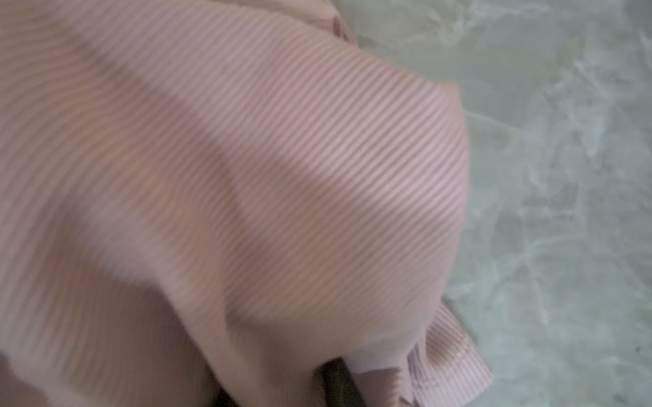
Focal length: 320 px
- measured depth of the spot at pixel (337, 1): 12 centimetres
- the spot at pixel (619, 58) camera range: 14 centimetres
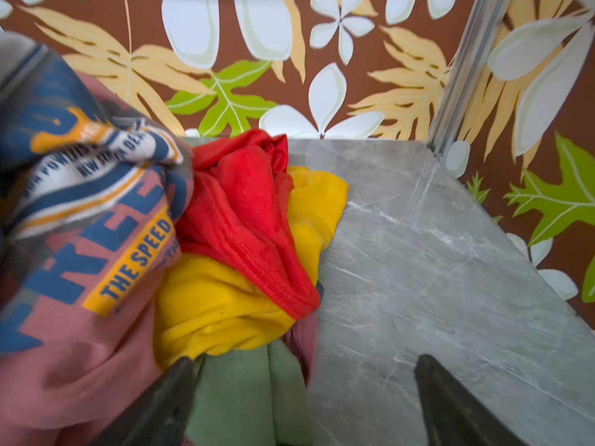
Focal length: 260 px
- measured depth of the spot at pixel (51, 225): 12 centimetres
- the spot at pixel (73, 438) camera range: 10 centimetres
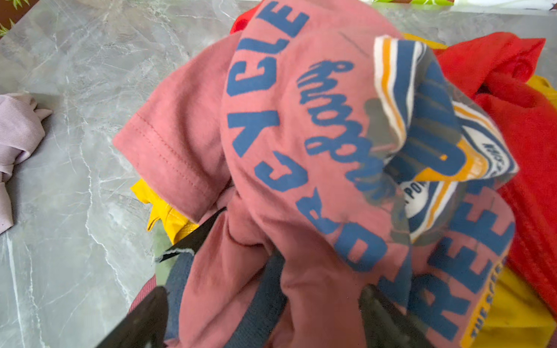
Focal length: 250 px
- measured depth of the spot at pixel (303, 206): 12 centimetres
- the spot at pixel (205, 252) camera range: 14 centimetres
